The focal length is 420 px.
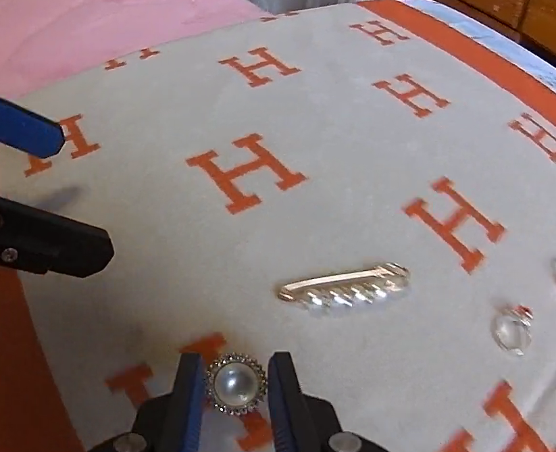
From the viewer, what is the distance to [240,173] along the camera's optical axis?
0.664ft

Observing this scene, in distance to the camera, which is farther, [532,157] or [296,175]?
[532,157]

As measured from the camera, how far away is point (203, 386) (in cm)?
10.6

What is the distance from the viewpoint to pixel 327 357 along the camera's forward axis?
142 mm

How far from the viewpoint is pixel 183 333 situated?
14.3cm

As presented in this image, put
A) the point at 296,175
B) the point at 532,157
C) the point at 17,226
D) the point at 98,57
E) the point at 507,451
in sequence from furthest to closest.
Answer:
the point at 98,57 → the point at 532,157 → the point at 296,175 → the point at 507,451 → the point at 17,226

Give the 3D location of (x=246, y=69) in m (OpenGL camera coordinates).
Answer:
(-0.020, 0.111, -0.276)

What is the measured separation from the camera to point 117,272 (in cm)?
15.8

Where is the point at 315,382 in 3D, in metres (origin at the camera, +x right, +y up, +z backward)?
(0.014, -0.054, -0.135)

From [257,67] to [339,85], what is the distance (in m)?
0.06

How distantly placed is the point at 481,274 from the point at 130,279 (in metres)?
0.15

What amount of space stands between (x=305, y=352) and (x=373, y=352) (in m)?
0.03

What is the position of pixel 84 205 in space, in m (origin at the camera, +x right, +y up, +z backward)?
(-0.091, 0.011, -0.181)

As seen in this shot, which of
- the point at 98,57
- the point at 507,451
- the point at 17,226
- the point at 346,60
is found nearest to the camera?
the point at 17,226

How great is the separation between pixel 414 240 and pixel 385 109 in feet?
0.36

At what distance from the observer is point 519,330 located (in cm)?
15.4

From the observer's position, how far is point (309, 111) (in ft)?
0.80

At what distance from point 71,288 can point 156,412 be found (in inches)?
3.36

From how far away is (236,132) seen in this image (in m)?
0.23

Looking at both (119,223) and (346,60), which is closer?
(119,223)

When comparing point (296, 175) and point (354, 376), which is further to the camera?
point (296, 175)

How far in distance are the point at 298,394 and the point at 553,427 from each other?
0.388ft

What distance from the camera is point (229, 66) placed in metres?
0.28
